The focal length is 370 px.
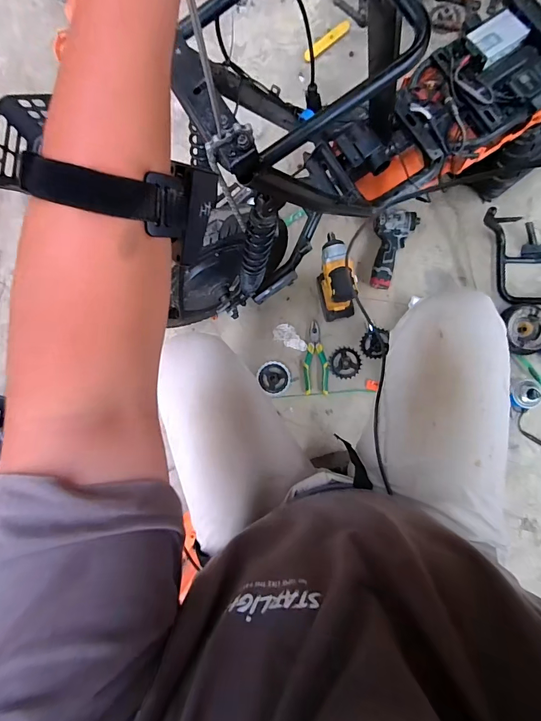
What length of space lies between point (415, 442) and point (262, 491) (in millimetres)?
216

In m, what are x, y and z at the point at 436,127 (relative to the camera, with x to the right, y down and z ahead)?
(0.319, -0.448, 0.698)

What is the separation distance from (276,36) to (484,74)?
2.006ft

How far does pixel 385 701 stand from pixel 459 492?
1.116ft

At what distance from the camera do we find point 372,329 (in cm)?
94.5

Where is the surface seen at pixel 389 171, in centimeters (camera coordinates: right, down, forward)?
(24.1, -38.4, 73.9)

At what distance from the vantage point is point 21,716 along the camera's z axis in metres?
0.160

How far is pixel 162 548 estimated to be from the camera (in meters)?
0.218

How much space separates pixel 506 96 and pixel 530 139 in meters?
0.123

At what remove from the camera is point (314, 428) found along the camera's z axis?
0.948 meters

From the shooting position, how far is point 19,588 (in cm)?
17.7

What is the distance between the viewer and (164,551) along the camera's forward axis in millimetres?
220

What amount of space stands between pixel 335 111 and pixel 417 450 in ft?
1.361

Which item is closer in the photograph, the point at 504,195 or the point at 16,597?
the point at 16,597

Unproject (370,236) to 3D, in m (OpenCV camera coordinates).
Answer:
(0.272, -0.339, 0.996)

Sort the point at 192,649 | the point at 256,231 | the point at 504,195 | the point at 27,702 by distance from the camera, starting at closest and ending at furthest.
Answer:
the point at 27,702
the point at 192,649
the point at 256,231
the point at 504,195

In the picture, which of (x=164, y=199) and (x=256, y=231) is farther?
(x=256, y=231)

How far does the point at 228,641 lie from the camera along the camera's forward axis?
8.47 inches

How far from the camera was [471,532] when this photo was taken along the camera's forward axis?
0.449 metres

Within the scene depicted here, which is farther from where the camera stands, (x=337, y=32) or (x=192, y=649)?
(x=337, y=32)

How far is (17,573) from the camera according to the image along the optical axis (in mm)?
179

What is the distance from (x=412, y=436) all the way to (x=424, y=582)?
26.4 cm

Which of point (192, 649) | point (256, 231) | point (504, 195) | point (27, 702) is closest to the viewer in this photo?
point (27, 702)
